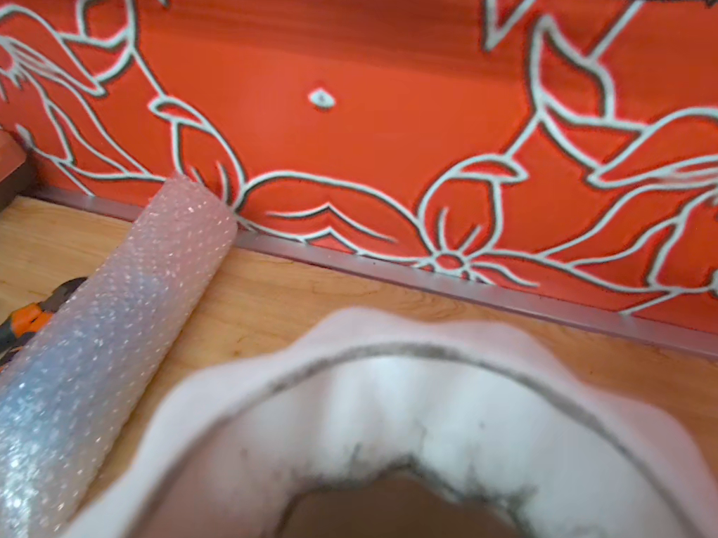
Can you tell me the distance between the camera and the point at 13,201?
503 millimetres

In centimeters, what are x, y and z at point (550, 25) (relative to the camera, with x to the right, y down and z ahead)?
(11.7, -13.7, 28.2)

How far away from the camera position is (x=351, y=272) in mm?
451

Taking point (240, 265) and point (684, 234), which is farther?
point (240, 265)

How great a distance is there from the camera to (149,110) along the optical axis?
43.0 cm

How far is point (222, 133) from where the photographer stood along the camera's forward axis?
42.0 centimetres

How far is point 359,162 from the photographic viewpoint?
0.395m

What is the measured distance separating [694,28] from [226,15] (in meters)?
0.300

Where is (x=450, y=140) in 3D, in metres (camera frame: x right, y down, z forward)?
(0.070, -0.090, 0.355)

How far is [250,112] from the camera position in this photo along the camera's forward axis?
396 mm

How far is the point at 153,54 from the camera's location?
38.9 centimetres

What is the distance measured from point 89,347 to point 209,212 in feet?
0.445

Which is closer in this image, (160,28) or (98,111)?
(160,28)

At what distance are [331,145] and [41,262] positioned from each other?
0.947ft

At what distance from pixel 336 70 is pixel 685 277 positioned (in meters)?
0.312

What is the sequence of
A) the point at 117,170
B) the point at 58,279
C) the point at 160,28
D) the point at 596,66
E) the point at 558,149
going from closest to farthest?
the point at 596,66 < the point at 558,149 < the point at 160,28 < the point at 58,279 < the point at 117,170

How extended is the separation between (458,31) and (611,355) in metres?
0.257

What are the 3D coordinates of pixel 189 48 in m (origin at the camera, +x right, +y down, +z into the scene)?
(-0.130, -0.159, 0.375)

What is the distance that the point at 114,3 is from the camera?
14.52 inches

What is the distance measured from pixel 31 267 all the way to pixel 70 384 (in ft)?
0.645

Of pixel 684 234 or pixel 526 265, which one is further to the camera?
pixel 526 265

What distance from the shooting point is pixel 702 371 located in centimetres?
35.2

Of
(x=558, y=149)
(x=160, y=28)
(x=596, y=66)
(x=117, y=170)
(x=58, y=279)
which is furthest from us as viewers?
(x=117, y=170)
